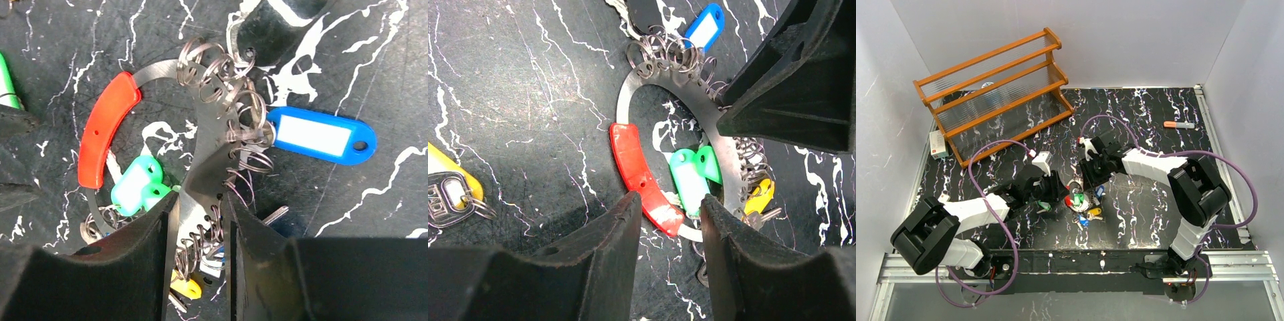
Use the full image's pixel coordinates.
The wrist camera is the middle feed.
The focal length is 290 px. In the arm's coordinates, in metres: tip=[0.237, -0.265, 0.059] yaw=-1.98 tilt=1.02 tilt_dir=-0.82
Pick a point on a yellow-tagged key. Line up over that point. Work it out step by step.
Yellow-tagged key: at (429, 174)
Going straight down, the gripper lands at: (633, 192)
Offset right in the image: about -0.102 m
Offset up in the image: about 0.012 m
Image right, in the arm's axes = (cos(yaw), sin(yaw)) = (cos(-1.98), sin(-1.98)) = (-0.398, -0.917)
Image up, in the arm's axes = (-sin(yaw), cos(yaw)) = (0.917, -0.398)
Move = offset right * image right + offset up * image up = -0.102 * (-0.398, -0.917) + 0.012 * (0.917, -0.398) = (0.052, 0.089) m
Target = tip + move = (0.237, -0.265) + (0.052, 0.089) = (0.289, -0.176) m
Length of the move = sqrt(0.052^2 + 0.089^2) = 0.103 m
Already lined up (within 0.02 m)? 0.103 >= 0.02, so no
